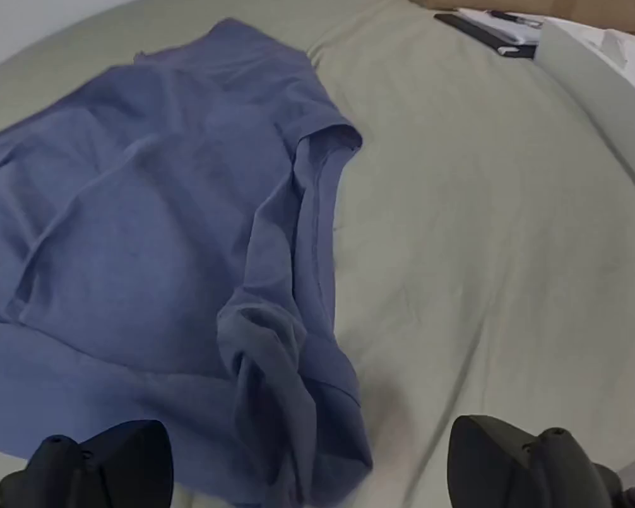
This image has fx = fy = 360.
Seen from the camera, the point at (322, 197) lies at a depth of 22.1cm.
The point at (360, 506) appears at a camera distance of 12.2cm.
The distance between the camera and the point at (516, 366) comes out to 15.1cm.
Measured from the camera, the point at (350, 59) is 34.1cm away.
